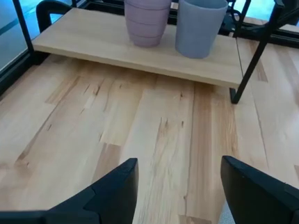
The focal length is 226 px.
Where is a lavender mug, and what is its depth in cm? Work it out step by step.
Position in the image: (147, 16)
Edge pixels: (126, 23), (166, 23)
Apparent span = 166 - 126 = 40 px
True span ≈ 7.6 cm
Depth = focal length × true span / apparent span = 226 × 7.6 / 40 = 42.9 cm
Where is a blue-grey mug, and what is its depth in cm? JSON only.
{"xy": [201, 26], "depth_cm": 39.2}
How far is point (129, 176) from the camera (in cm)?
8.4
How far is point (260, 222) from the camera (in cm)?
7.2
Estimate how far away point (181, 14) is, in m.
0.399
